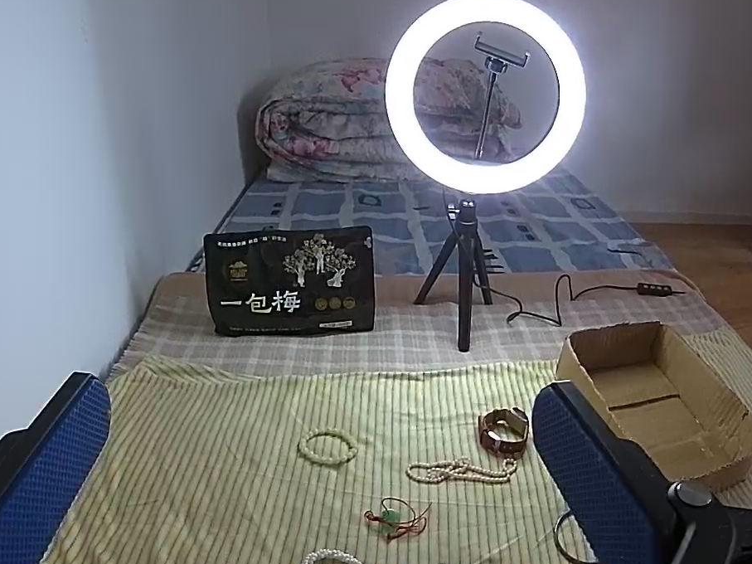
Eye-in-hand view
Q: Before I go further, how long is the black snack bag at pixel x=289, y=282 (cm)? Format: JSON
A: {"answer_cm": 23.8}
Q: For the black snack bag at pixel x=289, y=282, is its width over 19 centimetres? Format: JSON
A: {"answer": false}
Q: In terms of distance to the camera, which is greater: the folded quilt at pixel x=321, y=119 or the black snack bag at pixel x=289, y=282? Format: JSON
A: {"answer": "folded quilt"}
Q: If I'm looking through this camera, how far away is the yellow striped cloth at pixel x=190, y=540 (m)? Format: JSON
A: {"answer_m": 0.402}
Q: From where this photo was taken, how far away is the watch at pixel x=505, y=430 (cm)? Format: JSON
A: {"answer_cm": 52.0}
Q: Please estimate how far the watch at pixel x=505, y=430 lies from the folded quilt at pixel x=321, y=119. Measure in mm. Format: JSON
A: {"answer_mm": 1024}
